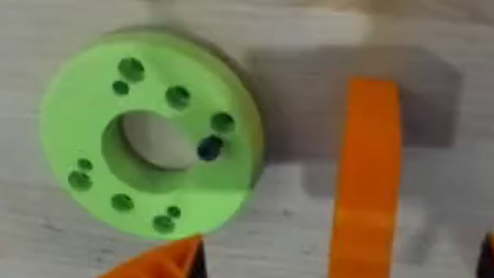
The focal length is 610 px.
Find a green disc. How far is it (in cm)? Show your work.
Pixel: (145, 70)
Opposite edges: (74, 56), (232, 214)
Size in pixels = sqrt((232 - 74)^2 + (214 - 56)^2) = 223 px
Physical size ≈ 8.5 cm
Distance from the camera = focal length * physical size / size in pixels = 610 * 8.5 / 223 = 23.3 cm
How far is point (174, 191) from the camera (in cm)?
25.5
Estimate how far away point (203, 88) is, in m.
0.228
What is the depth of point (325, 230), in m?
0.286
